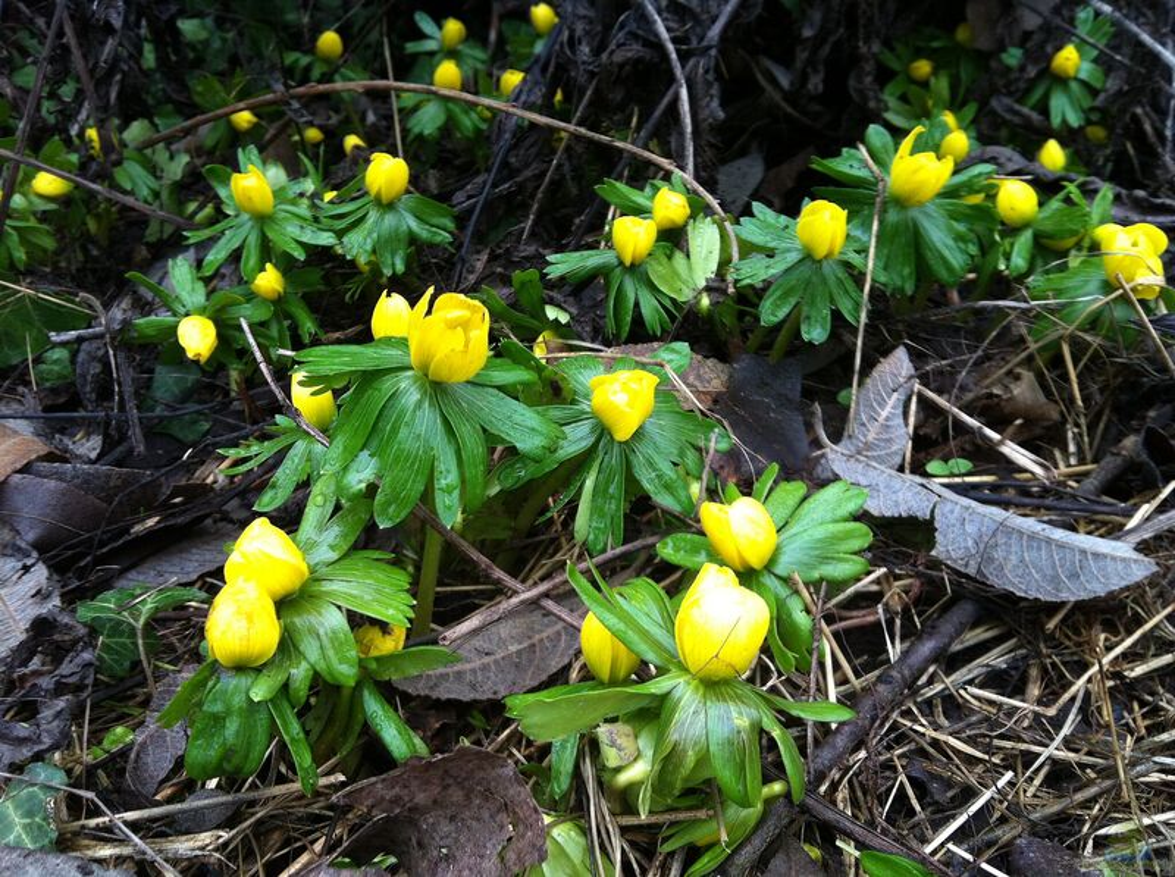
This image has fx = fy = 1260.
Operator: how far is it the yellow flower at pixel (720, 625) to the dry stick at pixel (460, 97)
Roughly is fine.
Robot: It comes to 26cm.
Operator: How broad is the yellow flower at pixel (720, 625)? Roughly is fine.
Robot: Around 2cm, I'd say.
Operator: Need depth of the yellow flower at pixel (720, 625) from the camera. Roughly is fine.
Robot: Depth: 27cm.
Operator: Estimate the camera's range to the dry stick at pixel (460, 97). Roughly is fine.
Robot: Close to 45cm.
